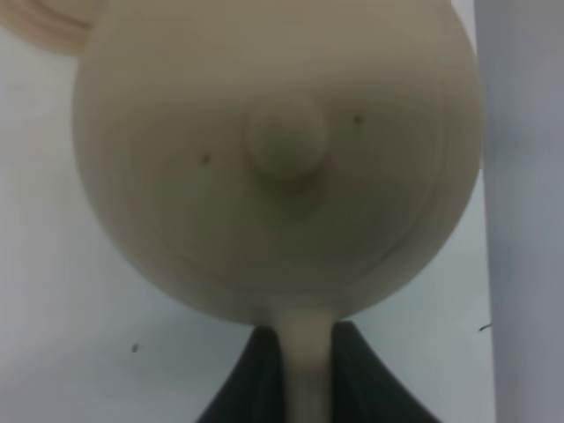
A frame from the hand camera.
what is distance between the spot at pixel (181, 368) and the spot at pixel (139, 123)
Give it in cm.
Around 9.9 cm.
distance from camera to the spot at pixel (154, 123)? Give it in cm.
Approximately 13.4 cm.
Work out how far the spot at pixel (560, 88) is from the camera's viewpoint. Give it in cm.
Somewhere near 29.5 cm.
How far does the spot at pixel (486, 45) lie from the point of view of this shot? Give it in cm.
About 31.7 cm.
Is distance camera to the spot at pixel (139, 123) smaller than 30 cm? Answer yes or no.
Yes.
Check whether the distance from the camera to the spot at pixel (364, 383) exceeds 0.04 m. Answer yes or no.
Yes.
